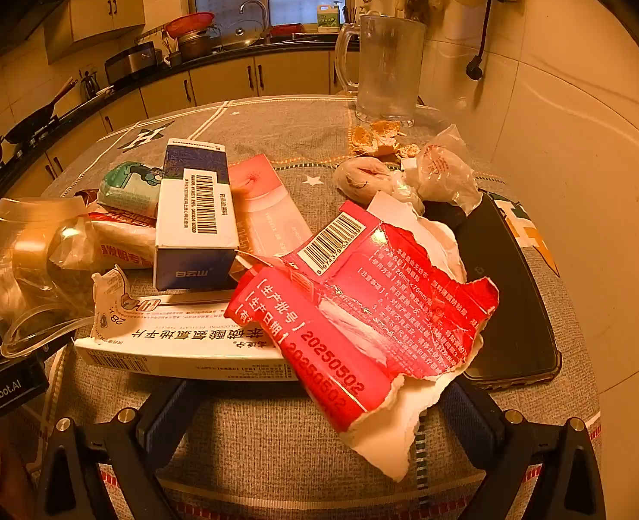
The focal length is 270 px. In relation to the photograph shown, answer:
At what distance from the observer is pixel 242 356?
0.08 meters

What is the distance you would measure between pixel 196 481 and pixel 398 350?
0.10 meters

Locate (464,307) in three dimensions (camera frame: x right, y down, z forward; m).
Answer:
(0.053, 0.016, 0.086)

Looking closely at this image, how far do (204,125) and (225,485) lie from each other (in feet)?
1.32

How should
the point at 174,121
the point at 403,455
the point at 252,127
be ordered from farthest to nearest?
the point at 174,121 → the point at 252,127 → the point at 403,455

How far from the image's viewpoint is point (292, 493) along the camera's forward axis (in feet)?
0.24

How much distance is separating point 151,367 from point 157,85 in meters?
1.62

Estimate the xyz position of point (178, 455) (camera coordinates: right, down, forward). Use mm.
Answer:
(-63, 84, 81)

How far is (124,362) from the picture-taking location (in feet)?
0.26

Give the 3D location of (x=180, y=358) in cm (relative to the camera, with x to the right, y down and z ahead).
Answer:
(-4.9, 3.4, 7.9)

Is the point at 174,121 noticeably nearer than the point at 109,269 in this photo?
No

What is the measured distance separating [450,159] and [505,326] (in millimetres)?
101

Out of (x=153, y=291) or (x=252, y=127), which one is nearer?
(x=153, y=291)

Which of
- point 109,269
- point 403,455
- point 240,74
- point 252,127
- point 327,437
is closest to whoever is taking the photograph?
point 403,455

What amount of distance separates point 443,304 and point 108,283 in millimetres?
143

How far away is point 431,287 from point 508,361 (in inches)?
2.58

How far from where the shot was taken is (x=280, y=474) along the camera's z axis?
3.13 inches

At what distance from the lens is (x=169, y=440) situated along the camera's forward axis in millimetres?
64

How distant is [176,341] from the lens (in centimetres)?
8.6

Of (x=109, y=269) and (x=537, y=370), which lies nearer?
(x=537, y=370)

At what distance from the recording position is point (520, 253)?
14.7 centimetres

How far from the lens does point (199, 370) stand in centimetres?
8.3

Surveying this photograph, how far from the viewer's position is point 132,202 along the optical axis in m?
0.13
